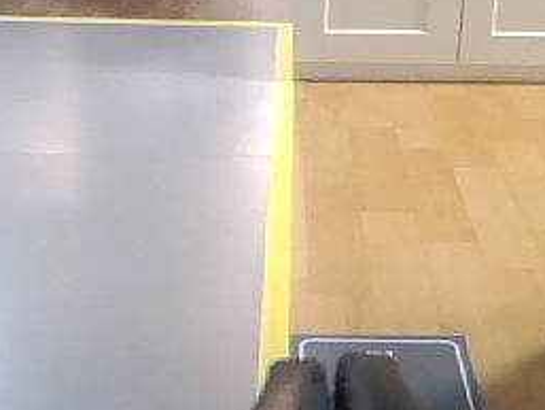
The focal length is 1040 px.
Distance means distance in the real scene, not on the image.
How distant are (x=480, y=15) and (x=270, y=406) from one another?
10.154ft

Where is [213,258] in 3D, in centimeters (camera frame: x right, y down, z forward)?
(-11.5, 10.3, 201.6)

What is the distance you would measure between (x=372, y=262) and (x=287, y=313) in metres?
0.327

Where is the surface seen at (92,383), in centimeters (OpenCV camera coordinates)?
(-28.3, 28.0, 166.5)

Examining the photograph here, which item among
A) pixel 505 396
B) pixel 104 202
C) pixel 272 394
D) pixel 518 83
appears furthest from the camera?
pixel 518 83

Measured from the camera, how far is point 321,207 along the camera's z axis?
232.4cm

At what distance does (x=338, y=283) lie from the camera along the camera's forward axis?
201.8 centimetres

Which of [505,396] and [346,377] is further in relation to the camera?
[505,396]

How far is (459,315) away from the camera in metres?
1.921

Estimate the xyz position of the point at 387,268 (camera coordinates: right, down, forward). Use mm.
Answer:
(226, 128, 2070)

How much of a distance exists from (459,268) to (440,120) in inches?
31.66

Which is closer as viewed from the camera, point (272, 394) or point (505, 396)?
point (272, 394)

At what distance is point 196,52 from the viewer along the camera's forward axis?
3.176 meters

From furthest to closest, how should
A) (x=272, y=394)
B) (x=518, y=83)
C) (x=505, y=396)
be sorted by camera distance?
(x=518, y=83)
(x=505, y=396)
(x=272, y=394)

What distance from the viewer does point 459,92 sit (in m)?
2.974

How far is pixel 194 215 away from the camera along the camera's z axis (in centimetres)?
217.6

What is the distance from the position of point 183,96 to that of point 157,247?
0.849 metres

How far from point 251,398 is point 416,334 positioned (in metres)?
0.376

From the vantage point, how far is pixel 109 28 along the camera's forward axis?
333.5 centimetres

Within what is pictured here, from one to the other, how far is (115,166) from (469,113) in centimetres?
101.4

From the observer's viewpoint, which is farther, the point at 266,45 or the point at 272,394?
the point at 266,45

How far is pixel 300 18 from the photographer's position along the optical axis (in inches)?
122.22

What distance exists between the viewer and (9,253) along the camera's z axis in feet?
6.722
